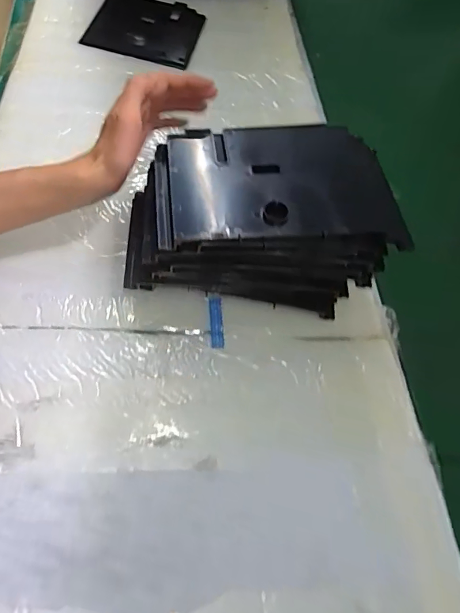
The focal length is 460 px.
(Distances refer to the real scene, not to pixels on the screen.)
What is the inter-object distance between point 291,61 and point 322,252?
0.386 meters

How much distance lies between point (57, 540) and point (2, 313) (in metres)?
0.190

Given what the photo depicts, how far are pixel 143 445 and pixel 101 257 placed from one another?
0.180 meters

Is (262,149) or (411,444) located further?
(411,444)

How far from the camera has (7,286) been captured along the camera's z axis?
415 millimetres

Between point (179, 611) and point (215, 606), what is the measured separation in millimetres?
26

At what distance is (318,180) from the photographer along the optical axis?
38.6cm

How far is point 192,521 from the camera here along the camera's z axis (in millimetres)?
382

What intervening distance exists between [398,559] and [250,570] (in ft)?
0.367

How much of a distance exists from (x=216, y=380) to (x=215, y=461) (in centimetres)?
6.5

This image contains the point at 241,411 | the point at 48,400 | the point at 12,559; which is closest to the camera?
the point at 12,559

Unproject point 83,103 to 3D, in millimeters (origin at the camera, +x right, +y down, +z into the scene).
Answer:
(-186, -258, 523)

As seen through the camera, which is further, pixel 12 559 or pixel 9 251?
pixel 9 251

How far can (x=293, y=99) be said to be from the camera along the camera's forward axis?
1.990ft

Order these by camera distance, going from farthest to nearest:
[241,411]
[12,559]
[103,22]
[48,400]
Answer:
[103,22] → [241,411] → [48,400] → [12,559]

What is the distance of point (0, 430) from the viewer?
0.371 metres

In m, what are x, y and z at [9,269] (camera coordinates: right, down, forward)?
(-0.220, -0.038, 0.422)

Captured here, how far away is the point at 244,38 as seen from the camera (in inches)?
25.42

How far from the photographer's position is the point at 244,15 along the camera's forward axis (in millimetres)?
658

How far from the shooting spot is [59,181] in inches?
13.94

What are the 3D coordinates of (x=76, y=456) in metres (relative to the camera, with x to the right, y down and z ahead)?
(-0.129, 0.117, 0.379)

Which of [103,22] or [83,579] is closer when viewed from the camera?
[83,579]

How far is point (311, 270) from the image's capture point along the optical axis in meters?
0.415
